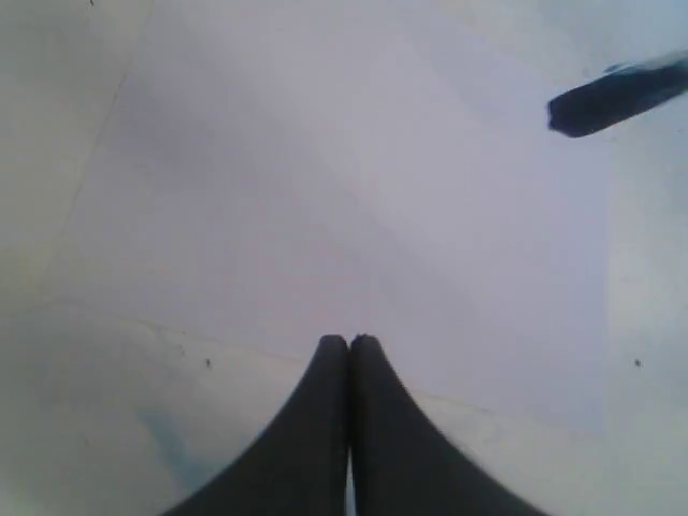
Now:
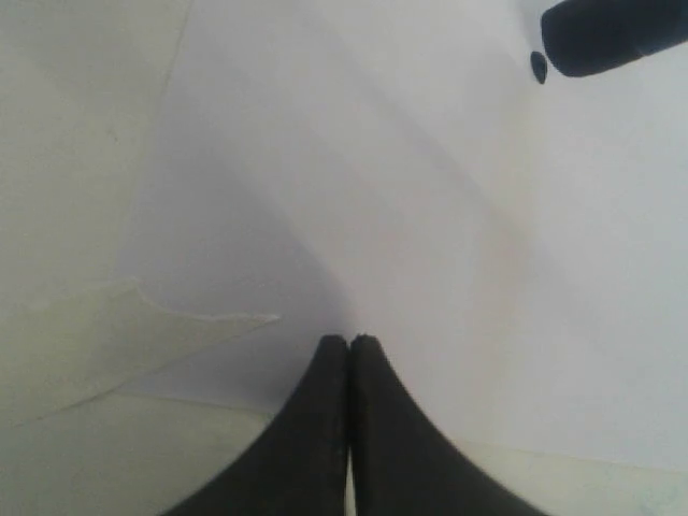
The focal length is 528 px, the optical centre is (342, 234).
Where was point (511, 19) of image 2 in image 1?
[326, 102]
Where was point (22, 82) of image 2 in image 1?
[16, 126]
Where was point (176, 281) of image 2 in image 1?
[101, 242]
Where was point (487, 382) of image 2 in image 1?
[314, 324]
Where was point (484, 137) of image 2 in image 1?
[309, 170]
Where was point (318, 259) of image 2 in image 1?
[195, 237]
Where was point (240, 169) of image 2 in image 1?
[145, 180]
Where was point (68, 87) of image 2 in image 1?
[42, 129]
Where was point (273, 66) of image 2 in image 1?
[168, 122]
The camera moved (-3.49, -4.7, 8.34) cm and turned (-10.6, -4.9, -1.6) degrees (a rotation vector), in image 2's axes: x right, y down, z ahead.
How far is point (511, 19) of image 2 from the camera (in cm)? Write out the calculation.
Same point in image 1: (326, 102)
Lens distortion: small
Corrected for the turn = (326, 102) rotated by (10.6, 4.9, 1.6) degrees = (377, -8)
Disparity in x = 377 - 511 = -134 px
Pixels from centre = 377 - 342 = 35 px
Depth = (focal length × move right - pixels from centre × move ahead) / disparity = (528 × (-3.49) - 35 × 8.34) / (-134) = (-1842.72 - 291.9) / (-134) = -2134.62 / (-134) = 15.9 cm
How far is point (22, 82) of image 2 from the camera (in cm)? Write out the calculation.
Same point in image 1: (16, 126)
Lens distortion: small
Corrected for the turn = (16, 126) rotated by (10.6, 4.9, 1.6) degrees = (64, 18)
Disparity in y = 18 - 82 = -64 px
Pixels from centre = 18 - 234 = -216 px
Depth = (focal length × move down - pixels from centre × move ahead) / disparity = (528 × (-4.7) - (-216) × 8.34) / (-64) = (-2481.6 - (-1801.44)) / (-64) = -680.16 / (-64) = 10.6 cm
